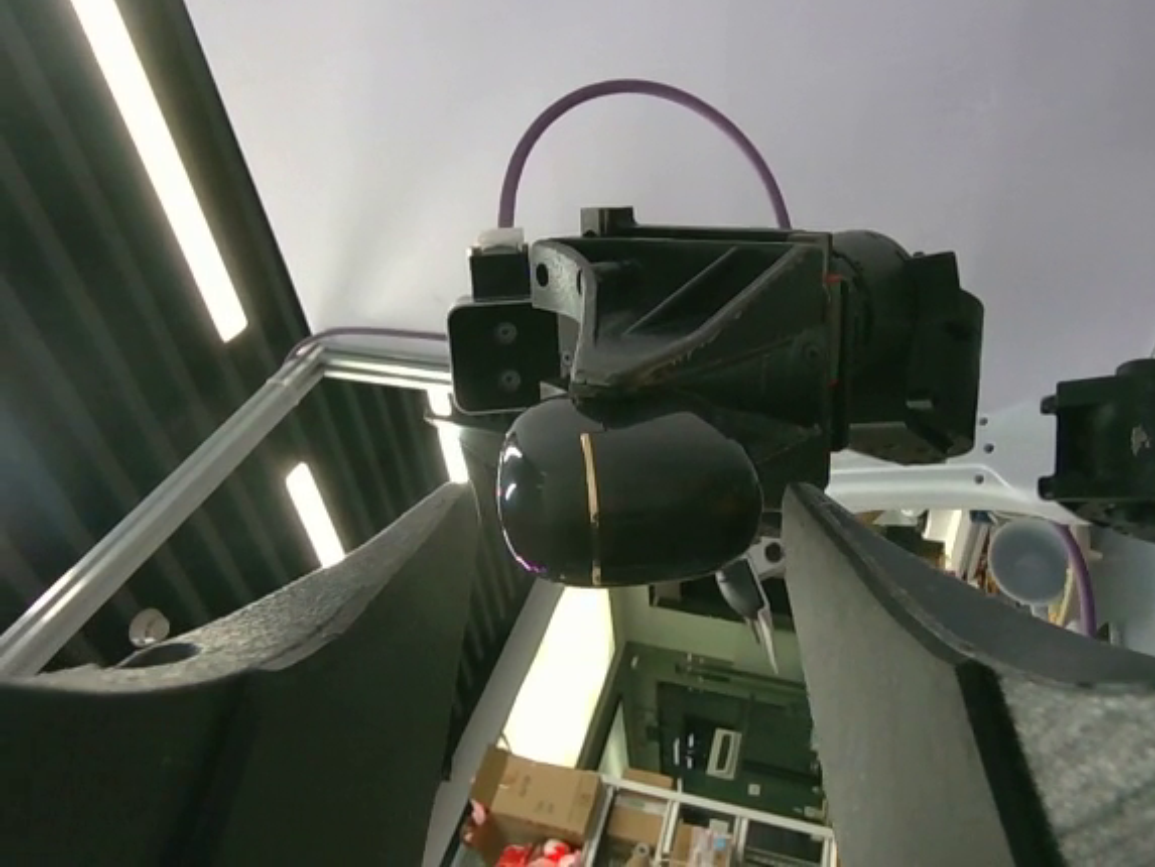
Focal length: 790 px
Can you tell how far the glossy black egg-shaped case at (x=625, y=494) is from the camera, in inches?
5 in or so.
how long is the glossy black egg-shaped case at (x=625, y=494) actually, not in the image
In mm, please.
Somewhere around 44 mm.
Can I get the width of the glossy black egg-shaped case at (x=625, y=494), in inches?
About 1 in across.
